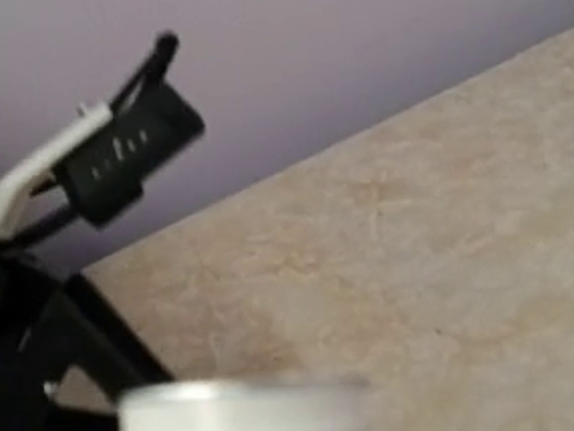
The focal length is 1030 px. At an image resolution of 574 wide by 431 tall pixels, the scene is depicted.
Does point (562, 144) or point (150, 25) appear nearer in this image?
point (562, 144)

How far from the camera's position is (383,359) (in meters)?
0.546

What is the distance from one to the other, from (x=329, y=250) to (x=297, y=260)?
2.2 centimetres

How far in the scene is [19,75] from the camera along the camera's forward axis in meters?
0.720

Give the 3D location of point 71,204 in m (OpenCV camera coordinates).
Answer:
(-0.073, -0.004, 0.343)

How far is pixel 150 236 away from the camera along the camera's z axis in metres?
0.803

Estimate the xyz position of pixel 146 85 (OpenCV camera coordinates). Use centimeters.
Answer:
(-4.8, -4.4, 34.3)

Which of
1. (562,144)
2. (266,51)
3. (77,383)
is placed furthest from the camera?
(266,51)

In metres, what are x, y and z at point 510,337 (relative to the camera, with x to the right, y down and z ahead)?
(0.116, 0.064, 0.528)

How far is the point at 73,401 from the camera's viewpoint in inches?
23.63

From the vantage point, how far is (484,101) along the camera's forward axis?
76.6 cm

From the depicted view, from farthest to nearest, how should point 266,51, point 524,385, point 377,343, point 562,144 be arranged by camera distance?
point 266,51
point 562,144
point 377,343
point 524,385

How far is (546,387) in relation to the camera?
1.596 ft

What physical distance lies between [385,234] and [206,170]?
0.205 meters

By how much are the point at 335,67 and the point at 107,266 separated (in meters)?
0.244

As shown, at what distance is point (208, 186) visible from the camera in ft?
2.655

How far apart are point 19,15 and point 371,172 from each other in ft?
0.899

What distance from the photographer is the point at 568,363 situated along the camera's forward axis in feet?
1.623

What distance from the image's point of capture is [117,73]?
74.8 centimetres

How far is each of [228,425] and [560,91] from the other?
2.301ft

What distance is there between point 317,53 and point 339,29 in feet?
0.087

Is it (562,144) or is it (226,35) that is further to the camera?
(226,35)

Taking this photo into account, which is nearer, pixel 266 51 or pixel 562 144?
pixel 562 144
